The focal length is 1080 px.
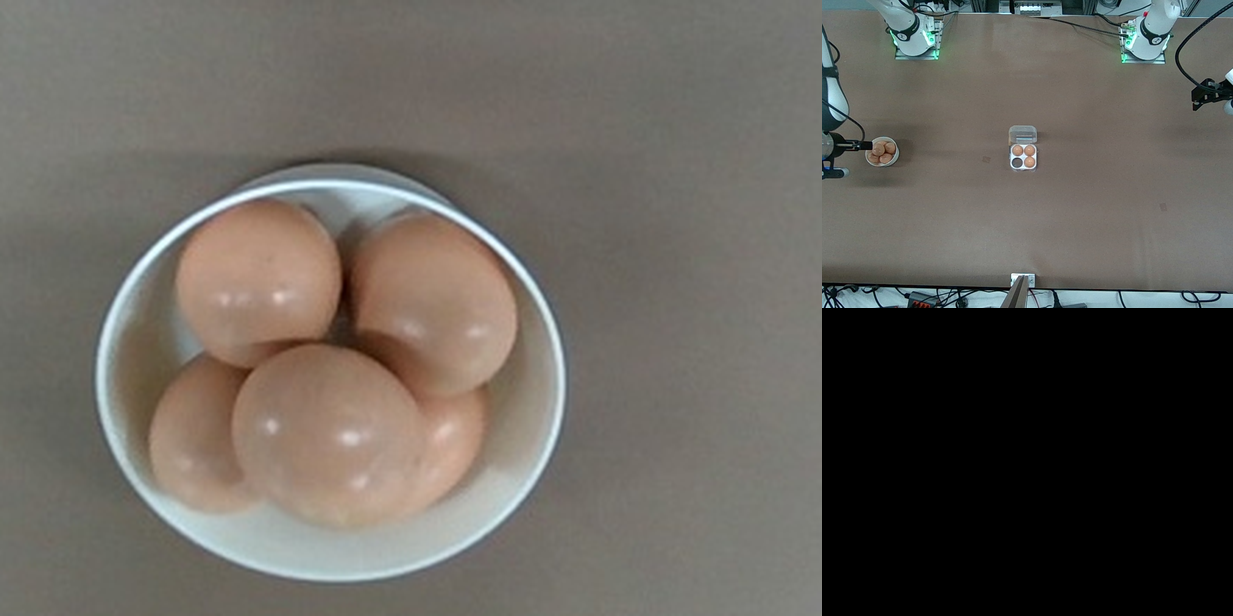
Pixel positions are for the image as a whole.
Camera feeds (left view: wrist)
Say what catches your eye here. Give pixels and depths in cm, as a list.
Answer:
- bowl (327,562): 30.0 cm

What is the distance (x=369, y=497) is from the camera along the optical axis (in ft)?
0.868

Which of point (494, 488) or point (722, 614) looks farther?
point (722, 614)

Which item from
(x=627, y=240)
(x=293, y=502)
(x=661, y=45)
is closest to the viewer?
(x=293, y=502)

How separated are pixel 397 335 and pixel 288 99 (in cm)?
7.2

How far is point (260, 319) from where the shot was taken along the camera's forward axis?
0.837ft

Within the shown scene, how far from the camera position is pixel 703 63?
0.930 ft

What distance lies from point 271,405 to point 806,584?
0.698 feet

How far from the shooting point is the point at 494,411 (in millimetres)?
293

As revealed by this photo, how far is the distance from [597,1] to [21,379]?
0.196 metres

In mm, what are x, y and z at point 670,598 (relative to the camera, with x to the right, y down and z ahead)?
(87, 97, 364)

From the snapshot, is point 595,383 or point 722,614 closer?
point 595,383

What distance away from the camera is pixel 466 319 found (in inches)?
10.16

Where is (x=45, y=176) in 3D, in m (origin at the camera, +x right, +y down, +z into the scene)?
(-0.099, -0.036, 0.290)

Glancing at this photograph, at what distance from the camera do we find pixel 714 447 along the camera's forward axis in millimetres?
337

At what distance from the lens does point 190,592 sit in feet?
1.167

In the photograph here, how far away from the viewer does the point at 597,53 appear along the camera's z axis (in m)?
0.282

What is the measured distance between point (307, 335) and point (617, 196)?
0.318 ft
